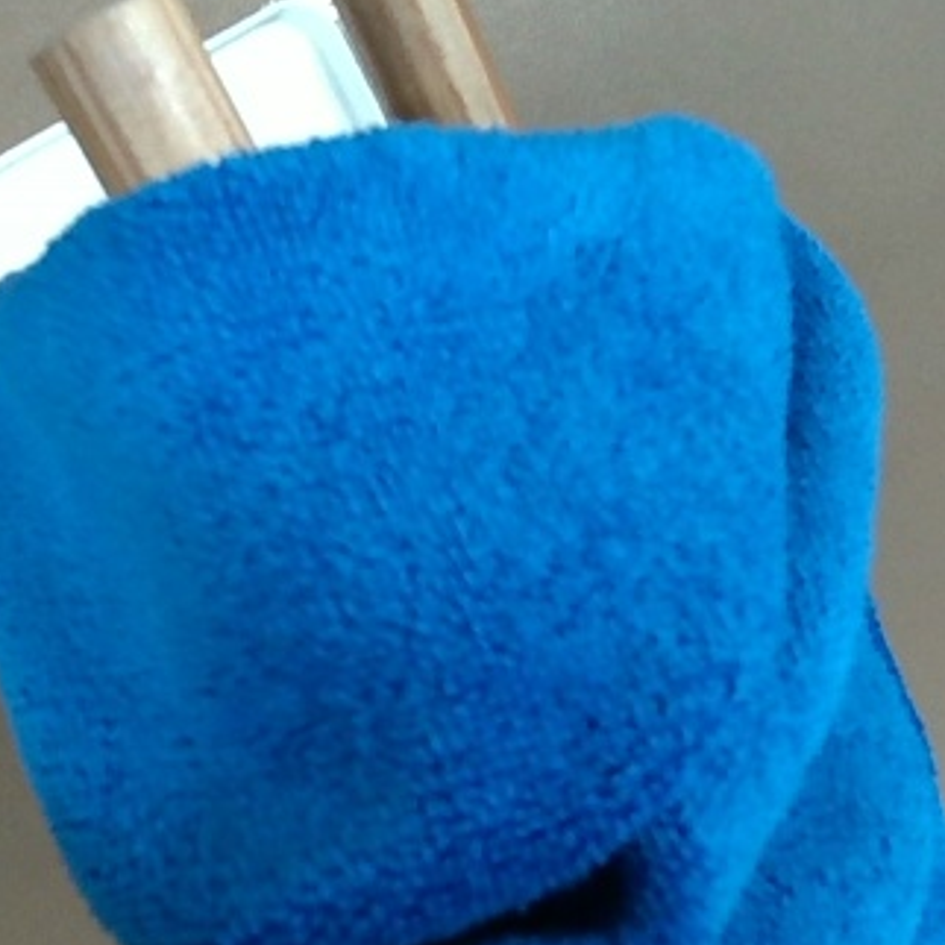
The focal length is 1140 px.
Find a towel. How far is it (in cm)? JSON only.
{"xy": [471, 682], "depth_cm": 8.9}
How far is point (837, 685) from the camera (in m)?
0.101
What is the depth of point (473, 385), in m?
0.097
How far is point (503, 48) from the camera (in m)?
0.251
